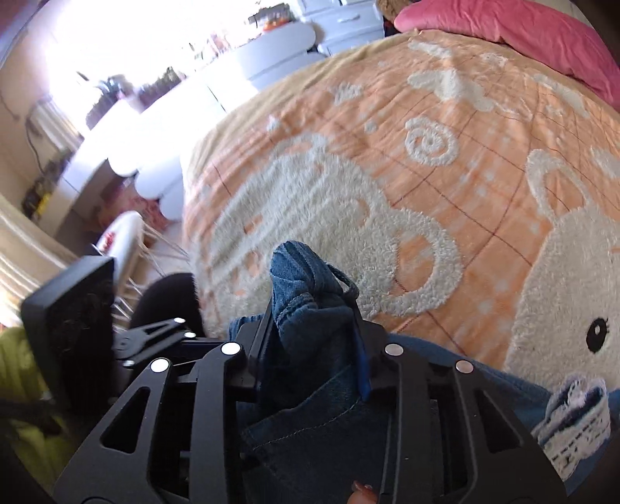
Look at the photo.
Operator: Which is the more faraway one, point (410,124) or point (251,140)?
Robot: Point (251,140).
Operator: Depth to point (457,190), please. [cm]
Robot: About 16.7 centimeters.
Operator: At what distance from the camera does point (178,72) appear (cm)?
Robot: About 88.3 centimeters.
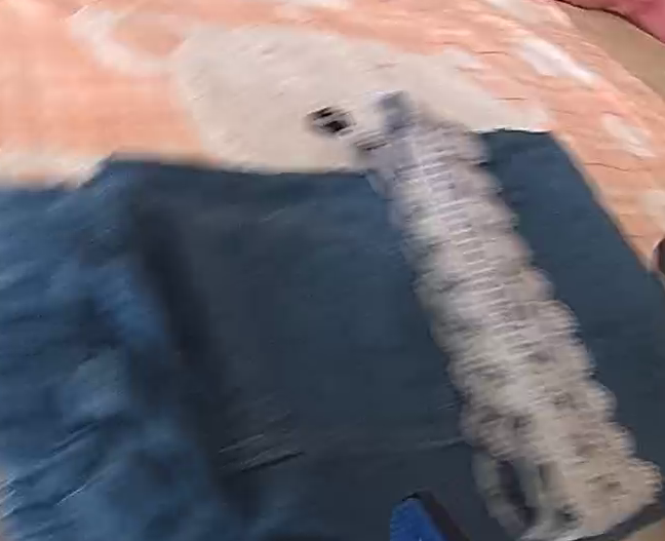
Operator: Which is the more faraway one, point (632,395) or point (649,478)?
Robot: Point (632,395).
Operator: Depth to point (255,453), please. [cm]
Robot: About 15.2 centimeters.
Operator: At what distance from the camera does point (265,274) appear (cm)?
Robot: About 20.8 centimeters.
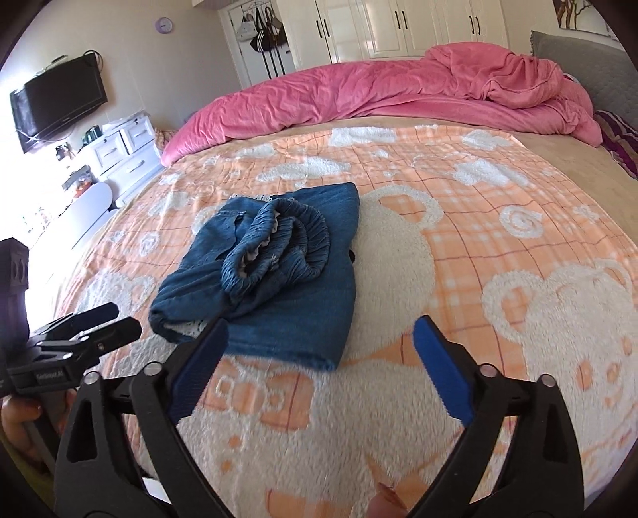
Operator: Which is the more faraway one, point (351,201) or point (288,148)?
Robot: Point (288,148).
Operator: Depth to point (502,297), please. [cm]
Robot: About 16.7 centimeters.
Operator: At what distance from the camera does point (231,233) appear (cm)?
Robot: About 25.2 centimeters.
